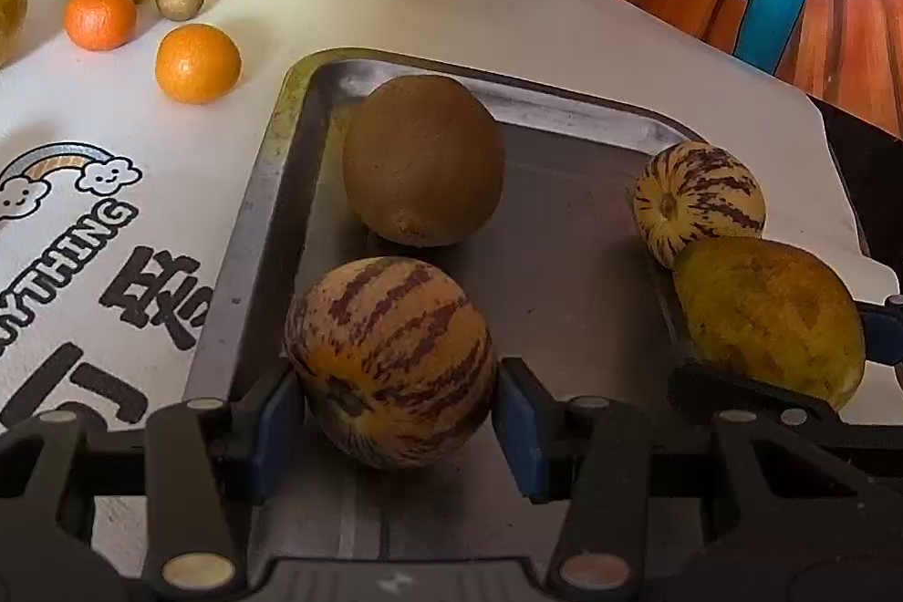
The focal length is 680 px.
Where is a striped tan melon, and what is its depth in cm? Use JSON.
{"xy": [388, 346], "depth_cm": 13.4}
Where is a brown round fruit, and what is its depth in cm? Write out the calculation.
Location: (423, 149)
Endpoints: (424, 75), (424, 246)
Span in pixels = 246 - 75 = 171 px
Actual span ≈ 5.9 cm
Depth = focal length * actual span / span in pixels = 680 * 5.9 / 171 = 23.5 cm
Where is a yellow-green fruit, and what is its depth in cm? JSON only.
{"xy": [767, 313], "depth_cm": 17.3}
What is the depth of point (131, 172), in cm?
23.3
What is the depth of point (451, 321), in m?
0.14
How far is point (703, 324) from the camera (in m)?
0.19
